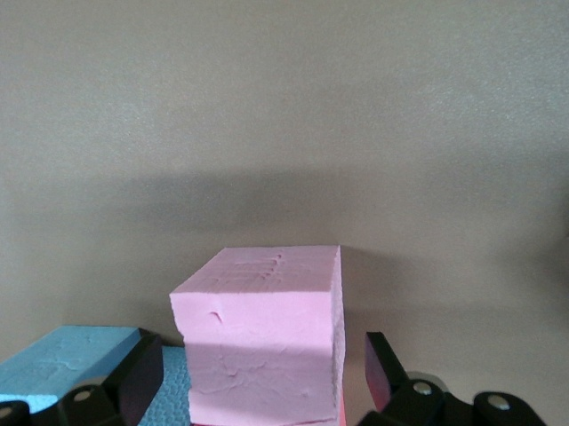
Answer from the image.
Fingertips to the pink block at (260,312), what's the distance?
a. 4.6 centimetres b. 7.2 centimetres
a. 4.6 centimetres

